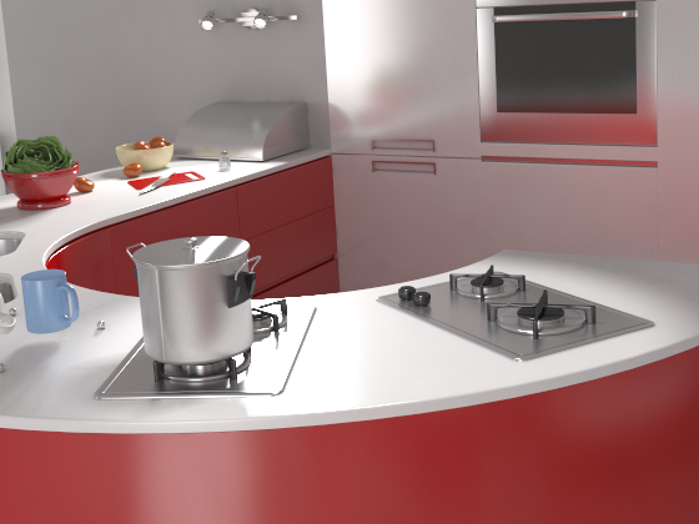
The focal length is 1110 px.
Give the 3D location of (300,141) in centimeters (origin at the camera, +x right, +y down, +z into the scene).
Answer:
(-18, -44, 406)

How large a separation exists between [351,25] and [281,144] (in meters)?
0.49

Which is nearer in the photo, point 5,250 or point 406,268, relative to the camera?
point 5,250

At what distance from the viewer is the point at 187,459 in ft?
5.40

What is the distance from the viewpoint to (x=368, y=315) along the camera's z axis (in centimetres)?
207

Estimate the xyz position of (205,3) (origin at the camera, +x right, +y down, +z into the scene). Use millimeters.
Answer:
(-556, -998, 4202)

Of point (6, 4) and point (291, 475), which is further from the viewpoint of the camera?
point (6, 4)

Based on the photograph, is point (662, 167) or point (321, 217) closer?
point (662, 167)

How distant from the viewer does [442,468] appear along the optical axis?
66.4 inches

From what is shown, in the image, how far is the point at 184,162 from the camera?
156 inches

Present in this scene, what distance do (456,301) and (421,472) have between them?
0.50 meters

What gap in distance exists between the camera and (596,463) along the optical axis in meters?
1.79

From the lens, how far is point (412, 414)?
5.43ft

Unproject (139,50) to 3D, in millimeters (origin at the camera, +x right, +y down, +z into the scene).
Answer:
(-852, -857, 4424)

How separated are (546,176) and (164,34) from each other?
1660mm

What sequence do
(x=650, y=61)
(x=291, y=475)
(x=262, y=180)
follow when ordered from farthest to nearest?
(x=262, y=180) > (x=650, y=61) > (x=291, y=475)

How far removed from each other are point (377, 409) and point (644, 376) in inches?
18.3

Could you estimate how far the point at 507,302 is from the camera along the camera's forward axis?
6.83ft

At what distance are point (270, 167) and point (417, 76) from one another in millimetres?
607

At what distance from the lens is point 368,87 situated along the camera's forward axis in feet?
12.9

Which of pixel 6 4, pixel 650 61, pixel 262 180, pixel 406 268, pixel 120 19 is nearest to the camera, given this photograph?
pixel 650 61

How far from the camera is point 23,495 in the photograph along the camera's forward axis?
1.71 meters

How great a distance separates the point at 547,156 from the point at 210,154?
1200 mm
